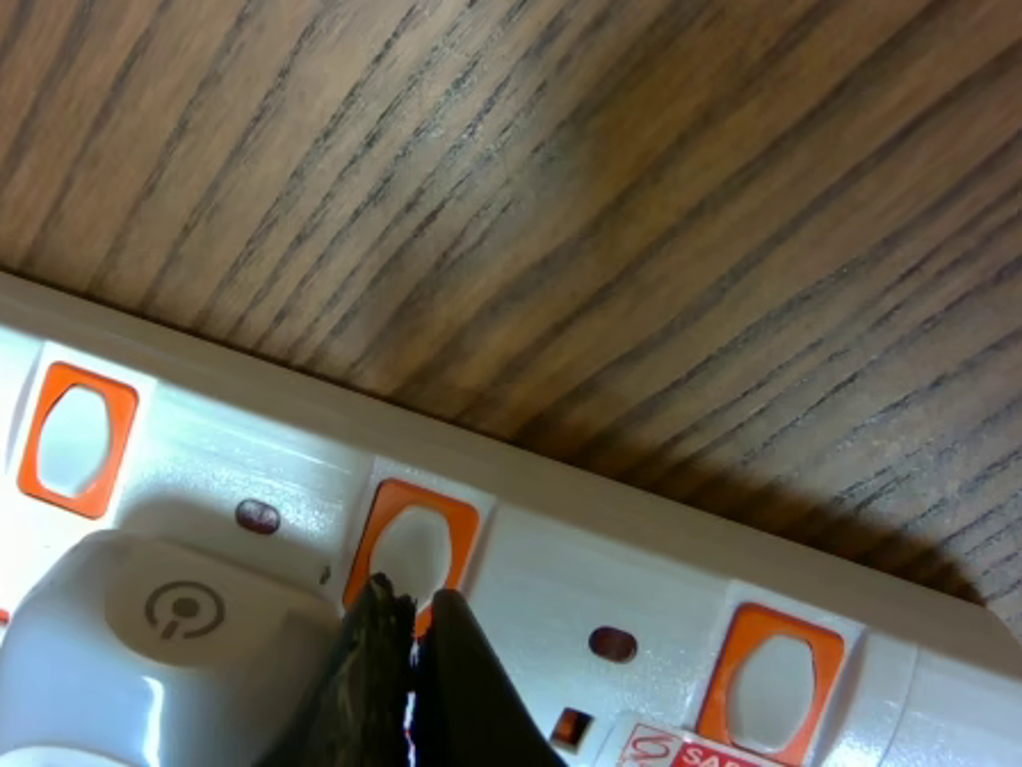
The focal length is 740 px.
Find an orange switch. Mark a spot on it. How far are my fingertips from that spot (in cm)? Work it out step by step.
Where the fingertips would meet: pixel (425, 625), depth ≈ 9.5 cm
Orange switch: pixel (420, 530), depth ≈ 10.7 cm
Forward = object depth − fingertip depth = 10.7 − 9.5 = 1.2 cm
Right of the fingertips ≈ -0.1 cm
Down from the fingertips ≈ -0.9 cm
Distance = √(forward² + right² + down²) = √(1.2² + (-0.1)² + (-0.9)²) = 1.5 cm
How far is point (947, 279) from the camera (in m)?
0.10
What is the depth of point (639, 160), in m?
0.10
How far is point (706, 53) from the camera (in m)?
0.10
